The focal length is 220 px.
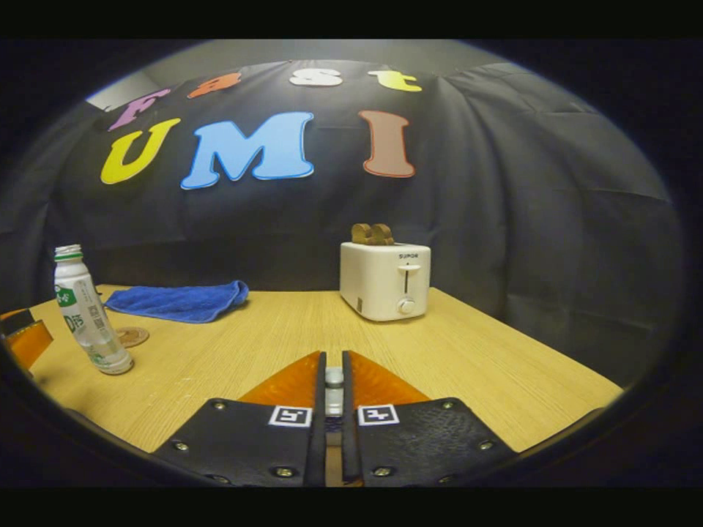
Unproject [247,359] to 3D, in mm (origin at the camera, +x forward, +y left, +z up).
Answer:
(233, 129, -137)

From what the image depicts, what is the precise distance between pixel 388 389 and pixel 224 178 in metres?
0.665

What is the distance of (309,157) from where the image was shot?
1.719 feet

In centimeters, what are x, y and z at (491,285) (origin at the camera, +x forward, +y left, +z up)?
(61.9, -47.9, -6.9)

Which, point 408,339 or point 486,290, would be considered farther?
point 486,290

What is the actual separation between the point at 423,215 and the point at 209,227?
0.613 meters

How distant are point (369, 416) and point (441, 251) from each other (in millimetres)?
624

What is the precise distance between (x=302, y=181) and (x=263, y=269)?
288 mm

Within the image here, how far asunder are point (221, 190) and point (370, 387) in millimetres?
644

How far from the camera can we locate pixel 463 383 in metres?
0.195

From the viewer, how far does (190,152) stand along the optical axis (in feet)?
1.552

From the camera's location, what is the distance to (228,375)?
188 mm

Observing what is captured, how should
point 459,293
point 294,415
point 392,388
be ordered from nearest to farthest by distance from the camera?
point 294,415
point 392,388
point 459,293

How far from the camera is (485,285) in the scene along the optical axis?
24.49 inches

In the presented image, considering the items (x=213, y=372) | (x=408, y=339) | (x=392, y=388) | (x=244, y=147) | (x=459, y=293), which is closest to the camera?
(x=392, y=388)

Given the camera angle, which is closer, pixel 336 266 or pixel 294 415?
pixel 294 415

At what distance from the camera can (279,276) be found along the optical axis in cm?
57.4

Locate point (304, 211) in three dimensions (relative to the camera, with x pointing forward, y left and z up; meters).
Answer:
(0.549, 0.115, 0.155)

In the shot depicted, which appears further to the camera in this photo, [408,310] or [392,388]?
[408,310]

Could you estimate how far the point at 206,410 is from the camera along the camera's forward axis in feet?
0.163

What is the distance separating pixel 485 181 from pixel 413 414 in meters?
0.782

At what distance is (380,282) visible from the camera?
37.7 centimetres

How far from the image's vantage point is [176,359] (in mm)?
190
